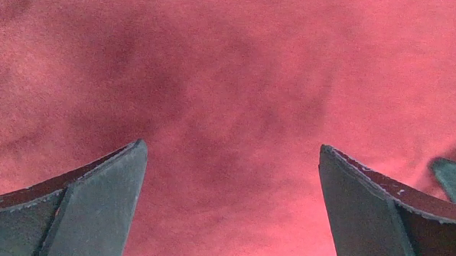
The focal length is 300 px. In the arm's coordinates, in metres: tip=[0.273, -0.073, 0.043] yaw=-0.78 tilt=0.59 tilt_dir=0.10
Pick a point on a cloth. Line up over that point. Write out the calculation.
Cloth: at (240, 49)
Where the gripper would land: (211, 120)
Offset right in the picture ≈ 0.019 m
Offset up in the picture ≈ 0.041 m
Picture right, in the arm's axes = (cos(yaw), sin(yaw)) = (cos(-0.78), sin(-0.78)) = (0.711, -0.703)
Picture up, in the arm's axes = (-sin(yaw), cos(yaw)) = (0.703, 0.711)
Move = offset right × picture right + offset up × picture up = 0.019 × (0.711, -0.703) + 0.041 × (0.703, 0.711) = (0.042, 0.016) m
Target = tip + move = (0.273, -0.073) + (0.042, 0.016) = (0.315, -0.057) m
Distance to move = √(0.042² + 0.016²) = 0.045 m
Already lined up (within 0.02 m)? 0.045 ≥ 0.02, so no
